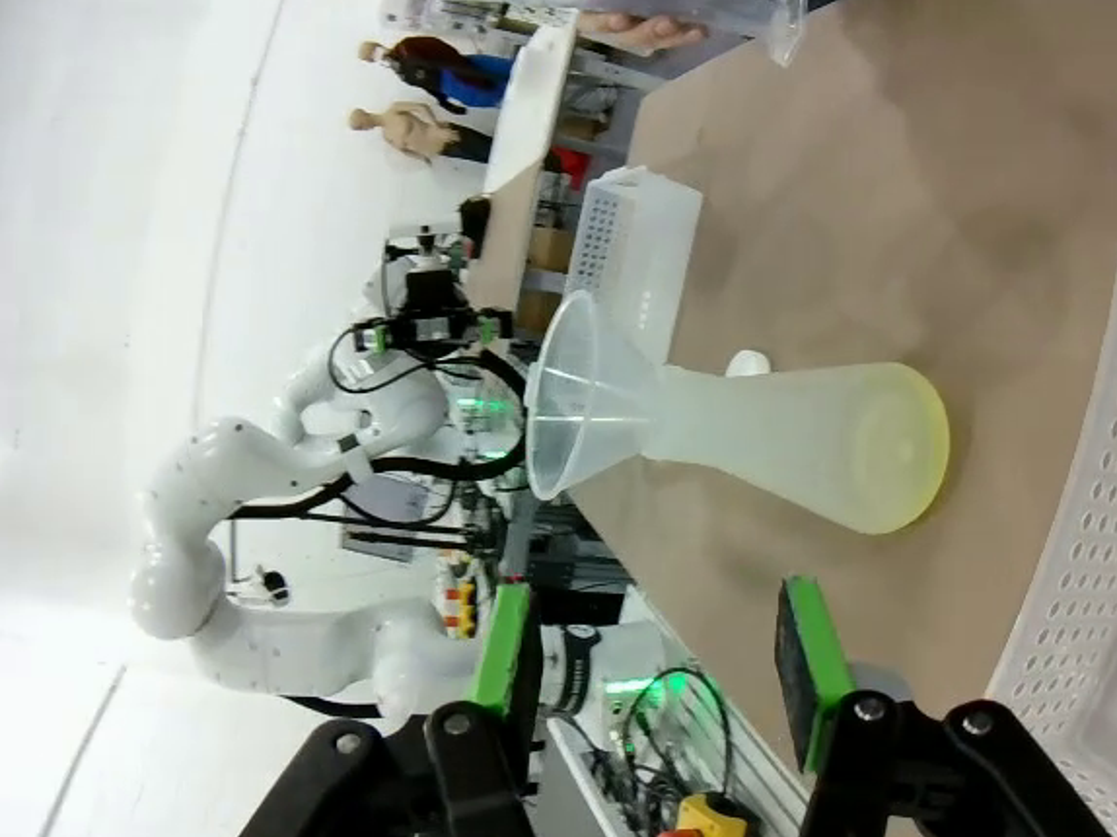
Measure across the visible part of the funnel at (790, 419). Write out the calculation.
Actual size ≈ 23.1 cm
Edges: (530, 391), (948, 437)
Apparent size = sqrt((948 - 530)^2 + (437 - 391)^2) = 421 px
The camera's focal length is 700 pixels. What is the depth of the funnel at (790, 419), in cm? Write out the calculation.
Depth = focal length * actual size / apparent size = 700 * 23.1 / 421 = 38.4 cm
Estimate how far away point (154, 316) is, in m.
3.525
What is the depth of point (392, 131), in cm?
349.1
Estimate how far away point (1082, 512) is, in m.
0.221
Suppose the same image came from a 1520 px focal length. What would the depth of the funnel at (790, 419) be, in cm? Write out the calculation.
Depth = focal length * actual size / apparent size = 1520 * 23.1 / 421 = 83.4 cm
